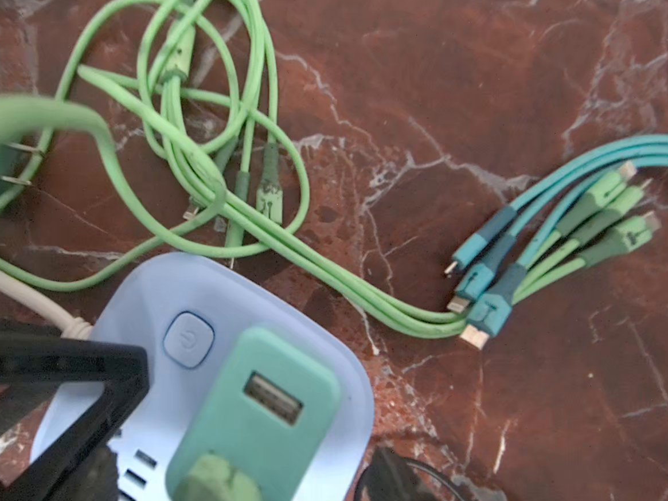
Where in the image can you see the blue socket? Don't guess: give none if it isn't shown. (238, 290)
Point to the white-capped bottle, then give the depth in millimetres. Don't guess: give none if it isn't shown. none
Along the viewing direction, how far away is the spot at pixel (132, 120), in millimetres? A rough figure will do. Approximately 152mm.
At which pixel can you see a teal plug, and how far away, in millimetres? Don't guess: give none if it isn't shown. (225, 433), 80mm
